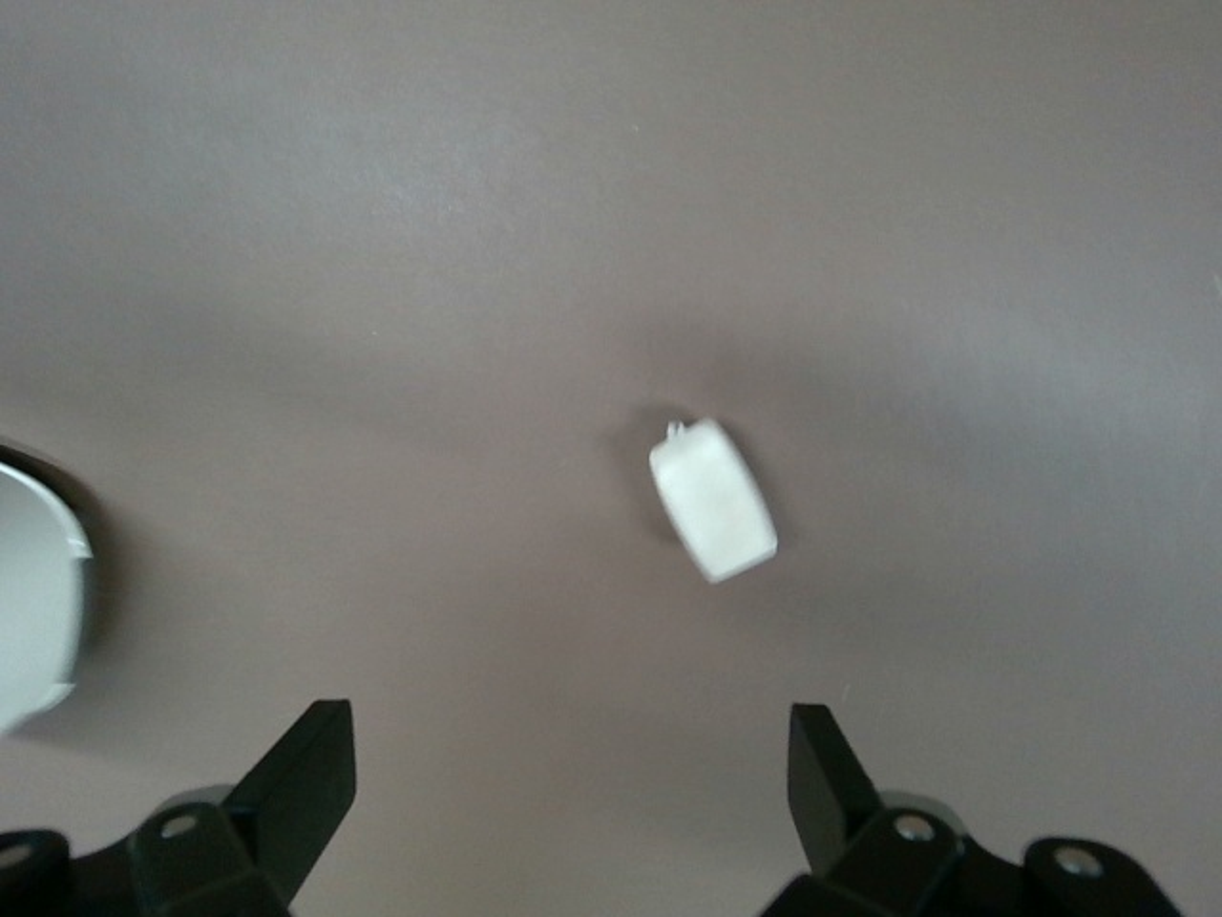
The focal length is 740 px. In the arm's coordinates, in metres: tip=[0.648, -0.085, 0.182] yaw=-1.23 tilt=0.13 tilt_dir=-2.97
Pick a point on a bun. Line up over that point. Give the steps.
Bun: at (709, 501)
Going straight down, the gripper lands at: (603, 512)
Gap right in the image ≈ 0.046 m
Gap up in the image ≈ 0.014 m
Image right, in the arm's axes = (cos(yaw), sin(yaw)) = (cos(-1.23), sin(-1.23)) = (0.334, -0.942)
Image up, in the arm's axes = (-sin(yaw), cos(yaw)) = (0.942, 0.334)
Move = gap right × image right + gap up × image up = 0.046 × (0.334, -0.942) + 0.014 × (0.942, 0.334) = (0.029, -0.039) m
Target = tip + move = (0.648, -0.085) + (0.029, -0.039) = (0.677, -0.124) m
Length of the move = √(0.029² + (-0.039)²) = 0.049 m
Lined up before the move (within 0.02 m)? 0.049 ≥ 0.02, so no
